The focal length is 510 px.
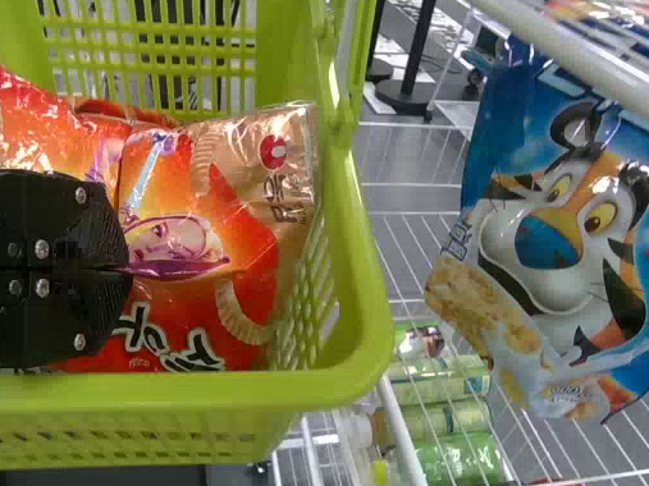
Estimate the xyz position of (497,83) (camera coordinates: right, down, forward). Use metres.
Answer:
(0.143, -0.133, 0.432)

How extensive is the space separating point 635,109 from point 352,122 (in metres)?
0.13

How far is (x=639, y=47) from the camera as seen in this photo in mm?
363

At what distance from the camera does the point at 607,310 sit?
0.34m

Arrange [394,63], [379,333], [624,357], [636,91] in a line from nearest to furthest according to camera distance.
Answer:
[636,91] < [379,333] < [624,357] < [394,63]

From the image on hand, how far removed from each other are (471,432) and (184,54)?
541 mm

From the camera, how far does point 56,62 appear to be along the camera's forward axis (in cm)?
42.8

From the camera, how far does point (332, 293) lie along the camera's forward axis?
0.26 m

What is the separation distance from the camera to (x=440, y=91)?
2.79 m

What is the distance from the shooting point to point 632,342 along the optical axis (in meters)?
0.34

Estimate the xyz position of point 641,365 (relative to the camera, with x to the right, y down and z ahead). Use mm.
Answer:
(222, 86, 358)

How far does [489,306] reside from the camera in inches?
16.38

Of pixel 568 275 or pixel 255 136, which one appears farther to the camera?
pixel 568 275

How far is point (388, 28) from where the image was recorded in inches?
144.05

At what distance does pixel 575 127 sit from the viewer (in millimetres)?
385

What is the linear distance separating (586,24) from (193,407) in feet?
1.28

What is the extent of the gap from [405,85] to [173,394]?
8.820ft

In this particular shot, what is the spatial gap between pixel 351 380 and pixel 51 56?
1.307 ft

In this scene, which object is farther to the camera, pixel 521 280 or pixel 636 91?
pixel 521 280

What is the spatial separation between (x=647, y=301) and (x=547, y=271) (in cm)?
6.7

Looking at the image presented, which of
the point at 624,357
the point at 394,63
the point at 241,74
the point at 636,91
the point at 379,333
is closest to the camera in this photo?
the point at 636,91

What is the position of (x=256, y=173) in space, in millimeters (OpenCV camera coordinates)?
(-38, -38, 279)

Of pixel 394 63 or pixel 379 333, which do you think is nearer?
pixel 379 333
